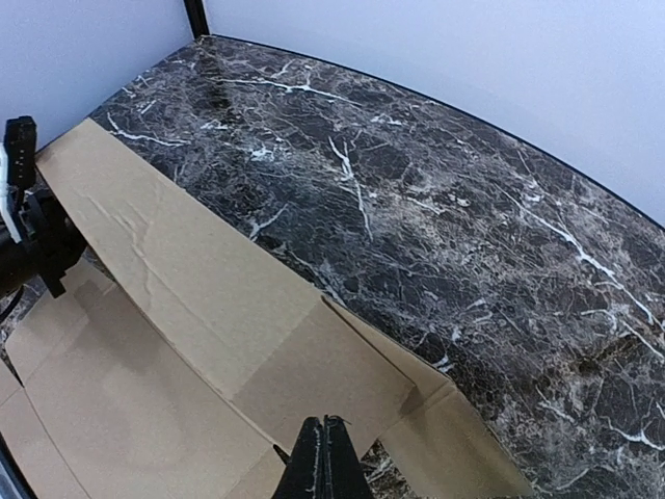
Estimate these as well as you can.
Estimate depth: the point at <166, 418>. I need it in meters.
0.284 meters
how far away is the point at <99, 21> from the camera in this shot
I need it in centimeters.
49.8 centimeters
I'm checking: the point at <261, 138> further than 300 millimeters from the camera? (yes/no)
yes
